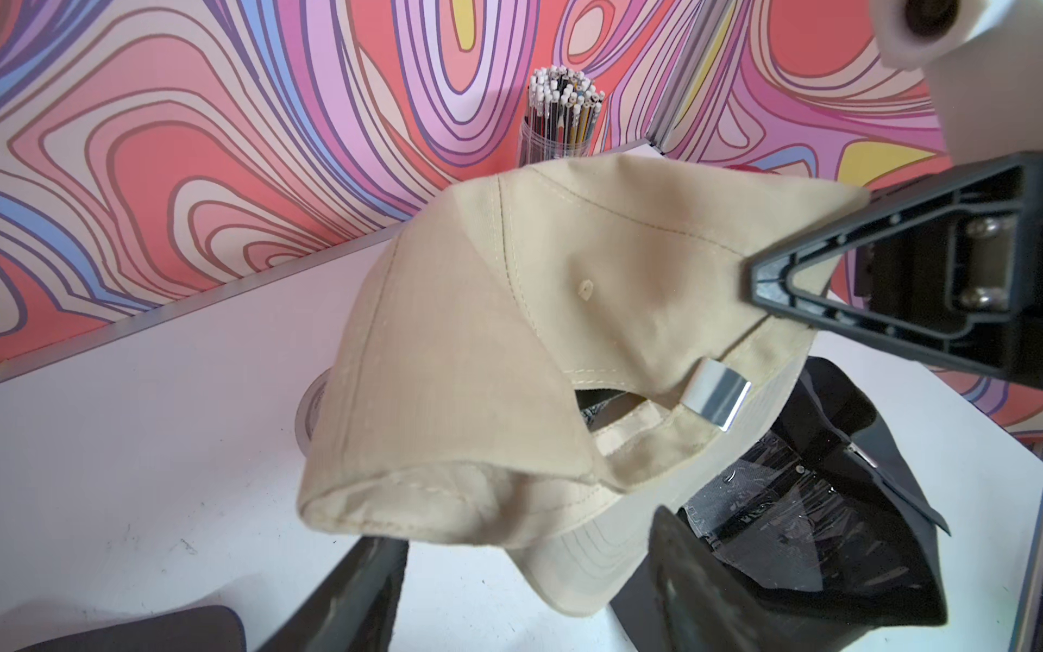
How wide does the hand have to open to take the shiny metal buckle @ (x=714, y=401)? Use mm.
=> Close to 21 mm.
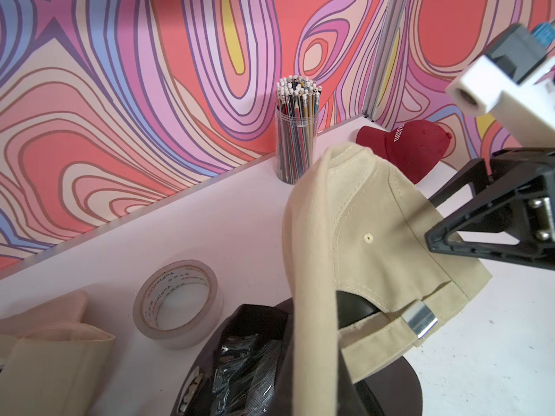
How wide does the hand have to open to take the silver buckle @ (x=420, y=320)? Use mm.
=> Close to 22 mm.
